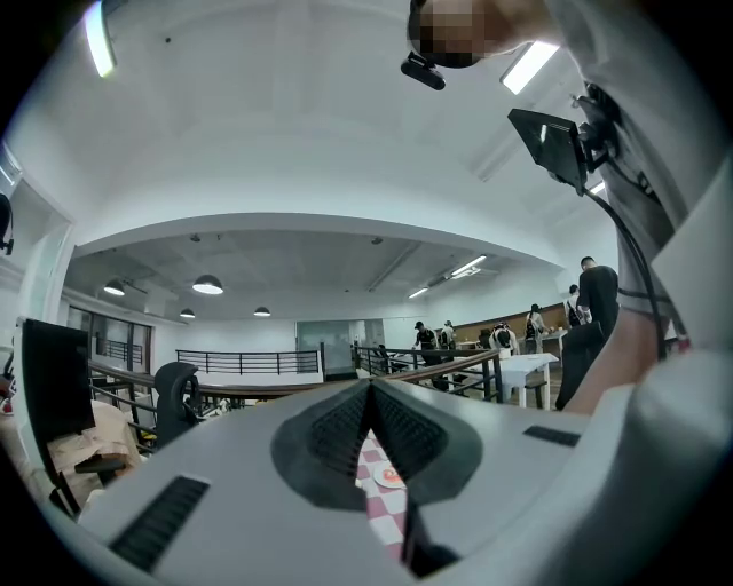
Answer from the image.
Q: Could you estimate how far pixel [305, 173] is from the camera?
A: Somewhere near 1.29 m.
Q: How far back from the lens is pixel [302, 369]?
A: Estimated at 6.09 m.
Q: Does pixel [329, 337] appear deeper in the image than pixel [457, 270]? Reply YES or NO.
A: YES.
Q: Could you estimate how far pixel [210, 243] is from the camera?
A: Approximately 2.96 m.
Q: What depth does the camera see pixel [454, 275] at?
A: About 4.57 m.
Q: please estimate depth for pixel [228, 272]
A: Somewhere near 4.29 m.
